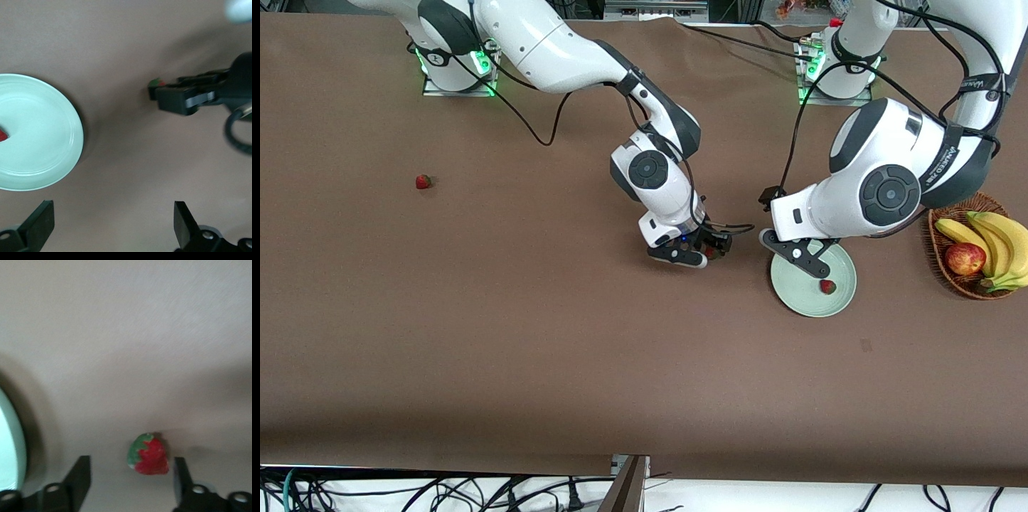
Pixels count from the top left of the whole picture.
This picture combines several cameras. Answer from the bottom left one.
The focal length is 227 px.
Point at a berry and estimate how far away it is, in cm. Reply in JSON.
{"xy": [148, 455], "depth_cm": 17.2}
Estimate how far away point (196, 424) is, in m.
0.170
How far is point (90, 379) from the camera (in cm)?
20.4
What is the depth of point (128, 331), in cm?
18.0
